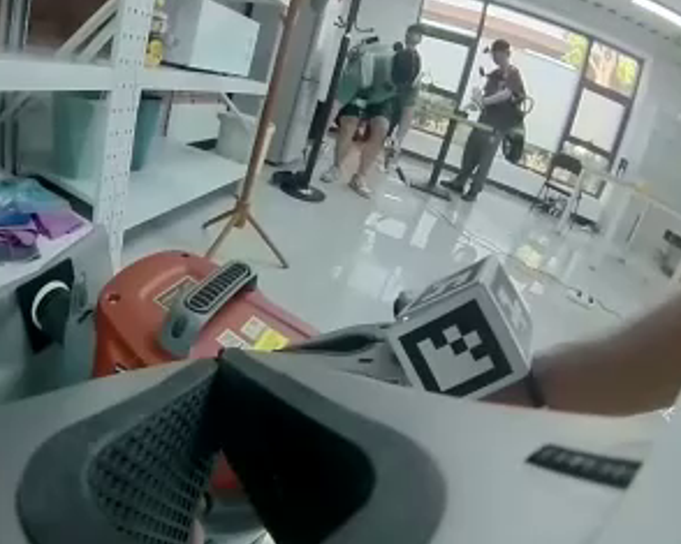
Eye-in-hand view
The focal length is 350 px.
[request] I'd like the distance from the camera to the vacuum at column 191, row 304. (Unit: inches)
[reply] 11.4 in
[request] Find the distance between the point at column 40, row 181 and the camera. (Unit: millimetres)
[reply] 889 mm
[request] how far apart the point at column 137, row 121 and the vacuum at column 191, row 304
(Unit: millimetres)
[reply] 1034 mm
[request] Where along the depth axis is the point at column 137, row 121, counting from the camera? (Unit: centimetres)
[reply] 97.8 cm
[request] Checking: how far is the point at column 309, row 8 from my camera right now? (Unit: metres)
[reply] 1.933 m
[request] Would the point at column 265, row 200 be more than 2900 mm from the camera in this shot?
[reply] No
